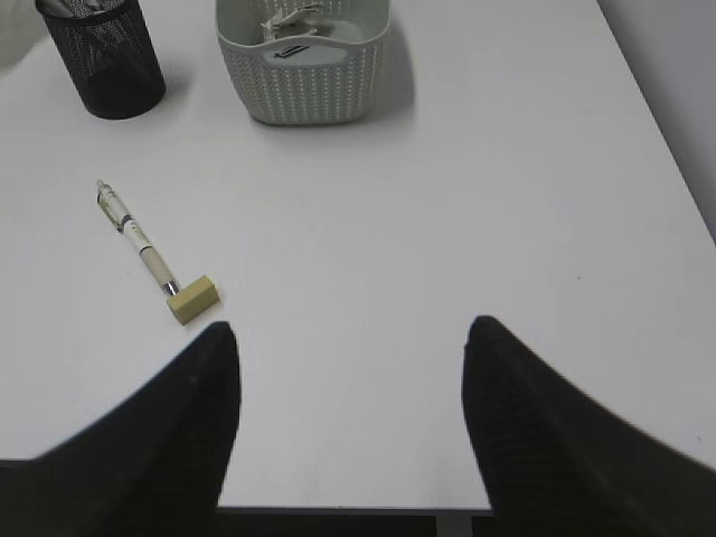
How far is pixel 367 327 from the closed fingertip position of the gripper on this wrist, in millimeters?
257

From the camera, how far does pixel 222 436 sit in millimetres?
106

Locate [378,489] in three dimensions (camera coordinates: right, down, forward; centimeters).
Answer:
(1.0, 13.7, 31.4)

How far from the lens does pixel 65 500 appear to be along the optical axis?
61 millimetres

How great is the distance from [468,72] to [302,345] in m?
0.336

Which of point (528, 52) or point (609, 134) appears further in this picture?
point (528, 52)

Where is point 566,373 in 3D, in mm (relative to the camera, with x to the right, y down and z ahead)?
(134, 81, 358)

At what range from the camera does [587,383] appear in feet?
1.160

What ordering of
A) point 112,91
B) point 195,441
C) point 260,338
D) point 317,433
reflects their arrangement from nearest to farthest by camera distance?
point 195,441 < point 317,433 < point 260,338 < point 112,91

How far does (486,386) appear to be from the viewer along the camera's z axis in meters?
0.105

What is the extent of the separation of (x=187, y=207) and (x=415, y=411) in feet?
0.790

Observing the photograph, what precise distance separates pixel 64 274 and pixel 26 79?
9.99 inches

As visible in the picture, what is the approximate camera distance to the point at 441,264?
41.0 cm

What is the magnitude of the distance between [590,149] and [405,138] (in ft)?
0.530

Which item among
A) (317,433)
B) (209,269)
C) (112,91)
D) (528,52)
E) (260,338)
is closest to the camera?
(317,433)

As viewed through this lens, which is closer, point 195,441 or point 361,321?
point 195,441

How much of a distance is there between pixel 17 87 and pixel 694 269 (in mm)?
613

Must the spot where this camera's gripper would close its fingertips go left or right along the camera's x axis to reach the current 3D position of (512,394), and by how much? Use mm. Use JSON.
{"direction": "right", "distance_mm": 26}

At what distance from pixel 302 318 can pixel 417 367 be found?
0.086 m

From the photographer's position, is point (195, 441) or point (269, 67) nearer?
point (195, 441)

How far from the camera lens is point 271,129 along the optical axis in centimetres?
50.0

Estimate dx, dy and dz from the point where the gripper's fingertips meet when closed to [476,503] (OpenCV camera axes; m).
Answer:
(0.066, 0.118, 0.188)

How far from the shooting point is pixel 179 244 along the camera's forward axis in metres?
0.419

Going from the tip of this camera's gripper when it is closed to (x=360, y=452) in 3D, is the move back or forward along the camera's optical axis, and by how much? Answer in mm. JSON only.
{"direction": "forward", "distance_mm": 205}

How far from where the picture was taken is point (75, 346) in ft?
1.206

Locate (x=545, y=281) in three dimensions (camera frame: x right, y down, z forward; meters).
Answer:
(0.135, 0.024, 0.401)

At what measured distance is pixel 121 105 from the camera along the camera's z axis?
499 millimetres
